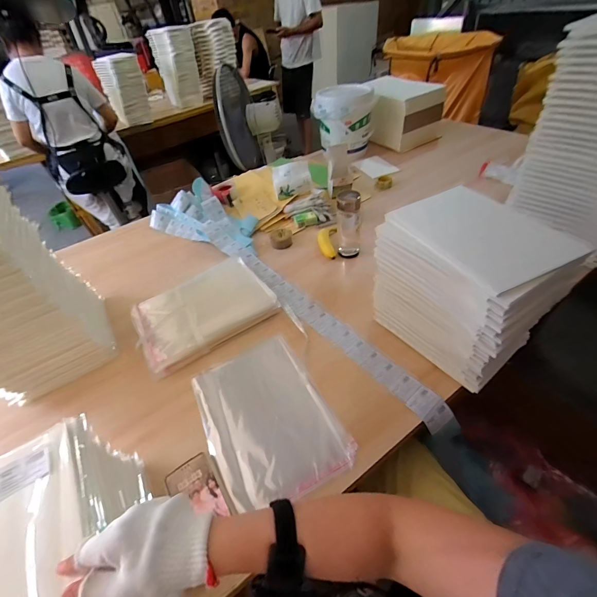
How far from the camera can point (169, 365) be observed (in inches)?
26.85

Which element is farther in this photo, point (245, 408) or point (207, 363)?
point (207, 363)

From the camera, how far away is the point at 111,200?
205.8cm

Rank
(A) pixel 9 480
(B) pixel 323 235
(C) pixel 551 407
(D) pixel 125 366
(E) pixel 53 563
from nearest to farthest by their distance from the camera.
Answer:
(E) pixel 53 563 → (A) pixel 9 480 → (D) pixel 125 366 → (B) pixel 323 235 → (C) pixel 551 407

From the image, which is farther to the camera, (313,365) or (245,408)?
(313,365)

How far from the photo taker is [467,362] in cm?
56.9

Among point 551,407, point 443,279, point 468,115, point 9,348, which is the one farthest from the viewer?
point 468,115

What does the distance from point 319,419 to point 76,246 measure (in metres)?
0.993

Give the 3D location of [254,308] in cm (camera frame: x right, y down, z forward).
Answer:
(-11.1, 2.4, 76.3)

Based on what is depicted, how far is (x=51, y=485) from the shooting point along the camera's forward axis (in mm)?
340

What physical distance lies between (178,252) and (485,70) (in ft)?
7.863

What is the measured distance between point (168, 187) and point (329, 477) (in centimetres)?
250.7

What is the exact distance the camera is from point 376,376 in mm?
640

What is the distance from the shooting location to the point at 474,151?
46.34 inches

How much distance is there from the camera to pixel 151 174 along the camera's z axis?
7.881 feet

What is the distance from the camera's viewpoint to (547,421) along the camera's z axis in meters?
1.105

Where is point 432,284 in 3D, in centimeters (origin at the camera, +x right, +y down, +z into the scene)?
(23.0, -2.4, 52.2)

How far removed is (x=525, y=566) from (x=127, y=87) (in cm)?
285.9

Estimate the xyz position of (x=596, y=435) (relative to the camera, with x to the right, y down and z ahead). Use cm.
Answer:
(103.1, 47.4, 105.0)

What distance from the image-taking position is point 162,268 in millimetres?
1083

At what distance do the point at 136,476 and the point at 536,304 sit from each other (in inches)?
30.63

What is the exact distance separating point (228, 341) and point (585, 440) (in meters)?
1.281

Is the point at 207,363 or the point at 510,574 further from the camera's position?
the point at 207,363
